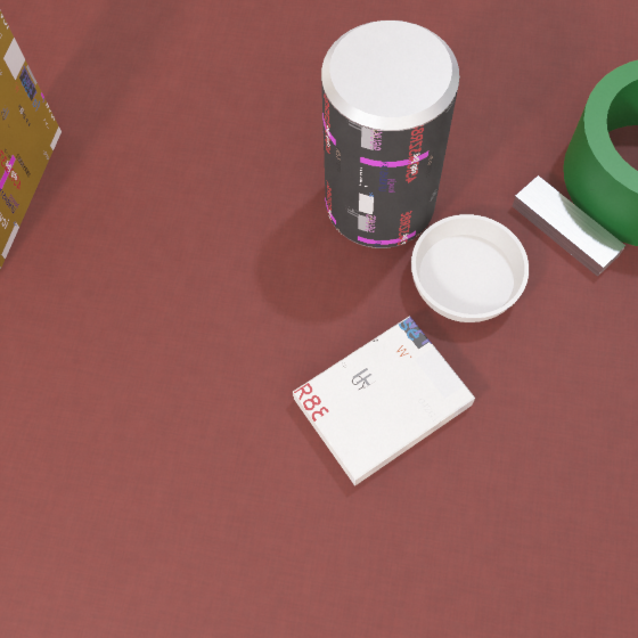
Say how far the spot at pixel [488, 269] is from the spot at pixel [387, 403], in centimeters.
10 centimeters
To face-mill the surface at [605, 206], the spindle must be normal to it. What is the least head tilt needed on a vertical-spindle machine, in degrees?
90°
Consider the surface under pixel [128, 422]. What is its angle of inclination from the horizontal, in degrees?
0°
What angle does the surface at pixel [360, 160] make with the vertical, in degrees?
0°
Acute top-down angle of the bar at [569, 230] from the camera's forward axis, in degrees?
40°
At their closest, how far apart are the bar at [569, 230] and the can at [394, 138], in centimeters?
5 centimeters
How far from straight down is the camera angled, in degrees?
24°
